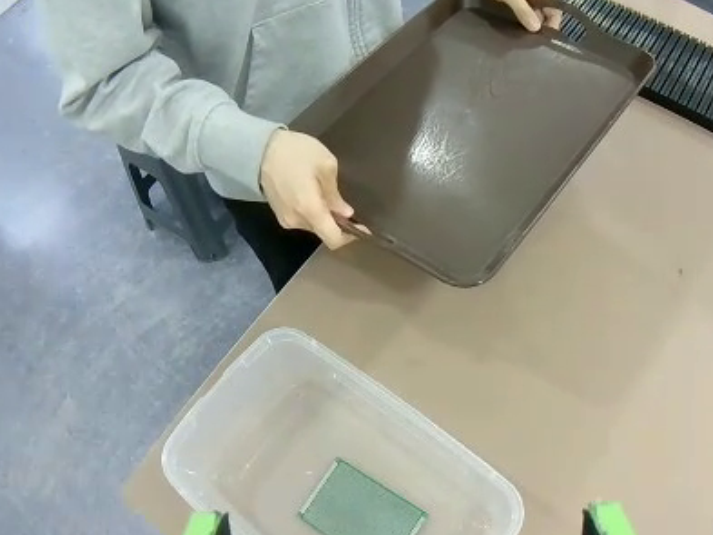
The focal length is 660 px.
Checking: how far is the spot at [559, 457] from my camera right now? 0.67 metres
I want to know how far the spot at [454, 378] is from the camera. 0.73 metres
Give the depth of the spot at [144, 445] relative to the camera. 1.64 metres
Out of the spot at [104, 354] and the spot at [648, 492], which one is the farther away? the spot at [104, 354]
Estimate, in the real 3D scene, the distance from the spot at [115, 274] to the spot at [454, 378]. 1.47 metres
